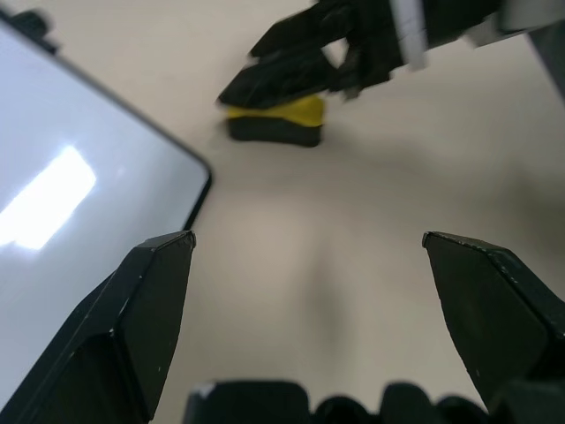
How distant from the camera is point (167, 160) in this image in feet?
0.656

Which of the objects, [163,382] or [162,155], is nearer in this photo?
[163,382]

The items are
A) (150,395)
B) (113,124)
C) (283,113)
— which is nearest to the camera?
(150,395)

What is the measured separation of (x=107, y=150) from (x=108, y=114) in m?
0.023

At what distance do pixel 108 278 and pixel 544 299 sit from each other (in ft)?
0.272

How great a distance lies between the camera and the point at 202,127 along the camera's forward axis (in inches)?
9.57

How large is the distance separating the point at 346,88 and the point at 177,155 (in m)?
0.105

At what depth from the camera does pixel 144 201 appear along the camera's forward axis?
0.180 meters

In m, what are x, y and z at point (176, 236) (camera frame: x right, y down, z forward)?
(-0.028, 0.006, 0.091)

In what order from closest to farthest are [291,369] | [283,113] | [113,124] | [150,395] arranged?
[150,395], [291,369], [113,124], [283,113]

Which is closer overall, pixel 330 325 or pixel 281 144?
pixel 330 325

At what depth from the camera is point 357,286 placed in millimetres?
175

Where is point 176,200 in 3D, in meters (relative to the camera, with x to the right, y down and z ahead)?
(-0.059, -0.007, 0.193)

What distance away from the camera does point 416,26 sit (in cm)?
16.6

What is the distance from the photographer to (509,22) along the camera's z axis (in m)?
0.162

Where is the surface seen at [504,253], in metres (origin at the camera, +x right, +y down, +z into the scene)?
(0.048, 0.009, 0.074)

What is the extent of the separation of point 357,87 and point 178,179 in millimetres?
113

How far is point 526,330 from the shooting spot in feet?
0.205

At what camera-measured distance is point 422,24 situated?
0.546 feet

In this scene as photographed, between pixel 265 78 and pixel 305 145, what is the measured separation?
2.30 inches

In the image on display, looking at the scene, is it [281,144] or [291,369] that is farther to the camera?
[281,144]

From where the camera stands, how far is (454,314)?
86 millimetres

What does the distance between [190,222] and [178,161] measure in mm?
39
